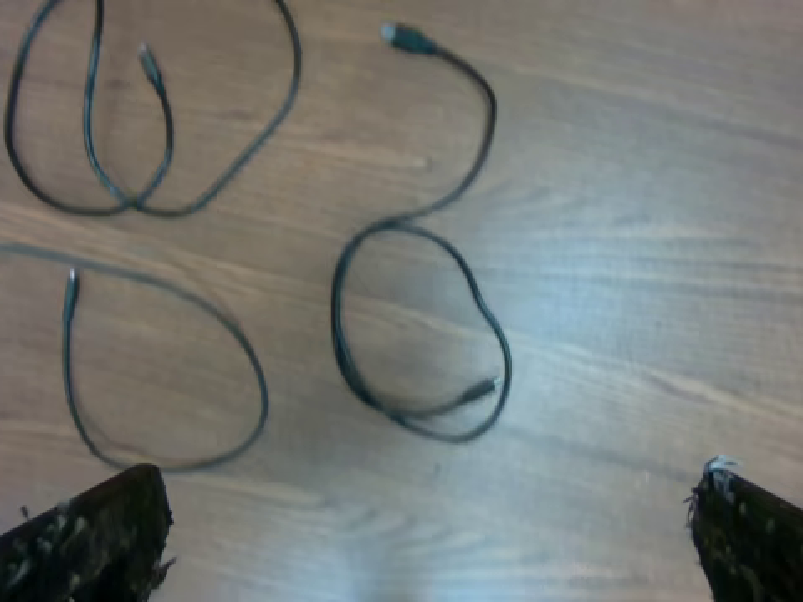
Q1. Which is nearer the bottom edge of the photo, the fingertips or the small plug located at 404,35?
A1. the fingertips

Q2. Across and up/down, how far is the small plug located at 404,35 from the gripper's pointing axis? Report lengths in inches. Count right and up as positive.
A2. [-1.0, 2.9]

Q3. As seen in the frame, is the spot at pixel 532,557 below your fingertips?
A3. yes

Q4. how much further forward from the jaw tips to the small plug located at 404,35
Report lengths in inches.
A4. 16.6

